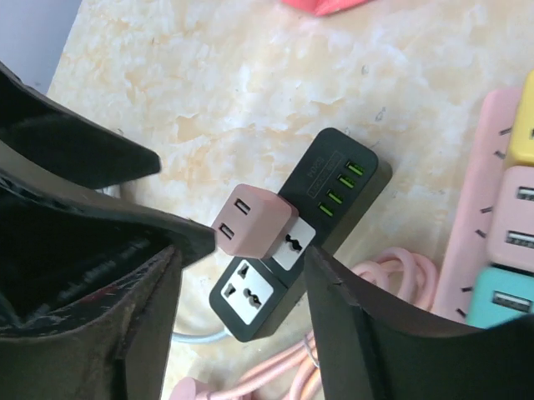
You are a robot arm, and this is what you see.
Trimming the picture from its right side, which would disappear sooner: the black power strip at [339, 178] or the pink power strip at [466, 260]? the pink power strip
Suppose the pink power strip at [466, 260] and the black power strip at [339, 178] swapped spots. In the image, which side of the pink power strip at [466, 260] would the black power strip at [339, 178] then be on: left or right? right
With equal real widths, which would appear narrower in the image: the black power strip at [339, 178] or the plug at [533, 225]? the black power strip
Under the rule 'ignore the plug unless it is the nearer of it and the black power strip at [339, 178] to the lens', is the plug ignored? no
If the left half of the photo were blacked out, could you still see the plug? yes
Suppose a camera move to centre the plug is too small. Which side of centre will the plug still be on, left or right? right
